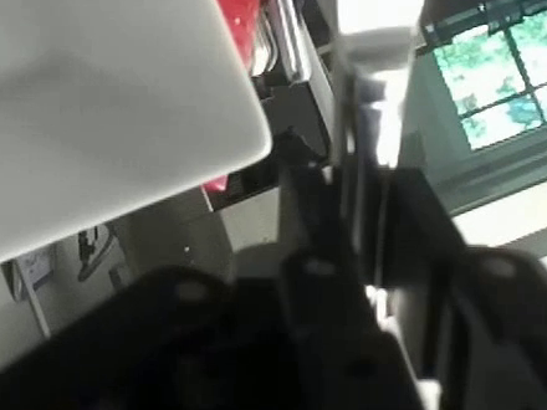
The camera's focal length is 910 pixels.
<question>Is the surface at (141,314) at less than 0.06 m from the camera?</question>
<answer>no</answer>
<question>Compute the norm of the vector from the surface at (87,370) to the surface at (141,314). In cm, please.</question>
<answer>about 1.3 cm</answer>
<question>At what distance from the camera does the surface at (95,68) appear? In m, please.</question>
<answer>about 0.201 m</answer>
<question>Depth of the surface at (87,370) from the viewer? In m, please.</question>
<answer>about 0.104 m</answer>
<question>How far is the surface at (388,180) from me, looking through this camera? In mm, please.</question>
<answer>about 161 mm</answer>
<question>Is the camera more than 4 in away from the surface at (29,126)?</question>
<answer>yes</answer>
